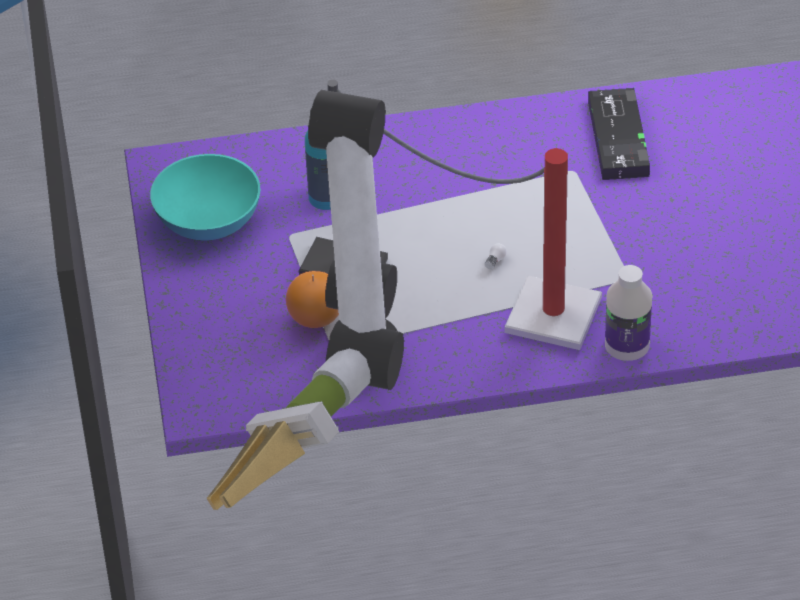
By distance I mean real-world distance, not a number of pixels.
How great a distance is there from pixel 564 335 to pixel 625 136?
0.387 meters

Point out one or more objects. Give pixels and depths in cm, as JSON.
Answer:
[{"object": "box", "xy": [618, 134], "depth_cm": 378.5}, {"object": "bulb", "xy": [495, 255], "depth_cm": 362.9}]

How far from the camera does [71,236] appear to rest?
10.851ft

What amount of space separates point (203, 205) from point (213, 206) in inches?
0.55

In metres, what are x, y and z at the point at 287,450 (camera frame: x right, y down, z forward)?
(-0.125, 0.168, 3.029)

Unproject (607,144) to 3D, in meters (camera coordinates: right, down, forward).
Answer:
(0.288, -0.216, 3.772)

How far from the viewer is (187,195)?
12.271 feet

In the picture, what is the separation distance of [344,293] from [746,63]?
2186 mm

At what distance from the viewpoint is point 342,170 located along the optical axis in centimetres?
318.2

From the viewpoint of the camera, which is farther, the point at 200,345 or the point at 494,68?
the point at 494,68

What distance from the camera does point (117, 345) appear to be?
15.422 feet

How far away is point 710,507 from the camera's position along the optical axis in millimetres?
4409

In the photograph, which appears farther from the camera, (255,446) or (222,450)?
(222,450)

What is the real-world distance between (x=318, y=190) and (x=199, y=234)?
7.12 inches

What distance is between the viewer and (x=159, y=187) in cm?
370.9

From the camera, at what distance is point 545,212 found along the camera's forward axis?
3.428 m

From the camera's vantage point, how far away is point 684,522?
4.389m

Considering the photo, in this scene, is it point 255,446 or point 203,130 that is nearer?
point 255,446
